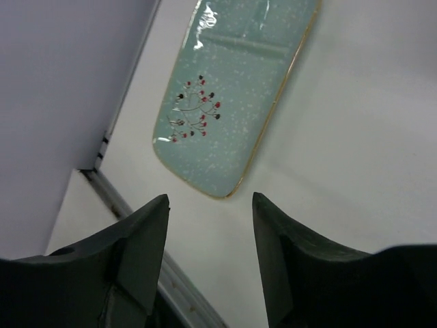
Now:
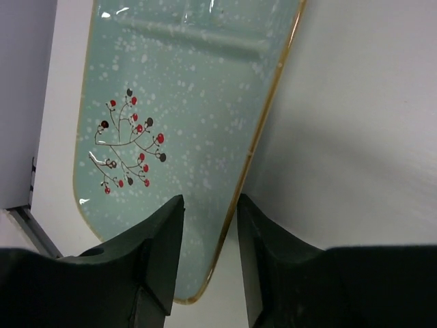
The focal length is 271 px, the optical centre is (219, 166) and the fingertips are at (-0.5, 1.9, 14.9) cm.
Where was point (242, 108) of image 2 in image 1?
[271, 84]
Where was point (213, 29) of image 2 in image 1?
[259, 41]
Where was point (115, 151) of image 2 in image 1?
[184, 114]
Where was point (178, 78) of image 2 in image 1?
[234, 69]
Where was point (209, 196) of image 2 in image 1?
[246, 136]
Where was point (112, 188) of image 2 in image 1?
[178, 138]
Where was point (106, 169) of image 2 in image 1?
[176, 126]
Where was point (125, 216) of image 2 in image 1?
[185, 156]
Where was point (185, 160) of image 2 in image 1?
[232, 117]
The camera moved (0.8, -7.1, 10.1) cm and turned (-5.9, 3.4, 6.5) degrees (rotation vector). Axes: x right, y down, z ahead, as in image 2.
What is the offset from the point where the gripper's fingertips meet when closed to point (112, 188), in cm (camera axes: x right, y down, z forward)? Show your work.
Match in image 1: (178, 138)
Lens distortion: small
Without the rotation = (178, 138) rotated by (5.9, -3.4, -6.5) degrees = (156, 115)
Disparity in y = 115 - 188 = -73 px
Pixels from centre = 115 - 166 = -51 px
Depth = (focal length * move down - pixels from centre * move ahead) / disparity = (271 * (-7.1) - (-51) * 10.1) / (-73) = (-1924.1 - (-515.1)) / (-73) = -1409 / (-73) = 19.3 cm
Right of the camera = (x - centre x) * depth / focal length = (112 - 219) * 19.3 / 271 = -7.6 cm
Down from the camera = (y - centre y) * depth / focal length = (188 - 166) * 19.3 / 271 = 1.6 cm
Offset = (right, down, depth) - fingertips = (-7.6, 1.6, 19.3) - (-0.5, 1.9, 14.9) = (-7.1, -0.3, 4.4) cm
Between the fingers? no
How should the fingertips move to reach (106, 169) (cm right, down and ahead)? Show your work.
Match in image 1: (176, 126)
Lens distortion: small
Without the rotation = (176, 126) rotated by (5.9, -3.4, -6.5) degrees = (152, 103)
Disparity in y = 103 - 169 = -66 px
Pixels from centre = 103 - 166 = -63 px
Depth = (focal length * move down - pixels from centre * move ahead) / disparity = (271 * (-7.1) - (-63) * 10.1) / (-66) = (-1924.1 - (-636.3)) / (-66) = -1287.8 / (-66) = 19.5 cm
Right of the camera = (x - centre x) * depth / focal length = (106 - 219) * 19.5 / 271 = -8.1 cm
Down from the camera = (y - centre y) * depth / focal length = (169 - 166) * 19.5 / 271 = 0.2 cm
Offset = (right, down, depth) - fingertips = (-8.1, 0.2, 19.5) - (-0.5, 1.9, 14.9) = (-7.6, -1.7, 4.6) cm
Between the fingers? no
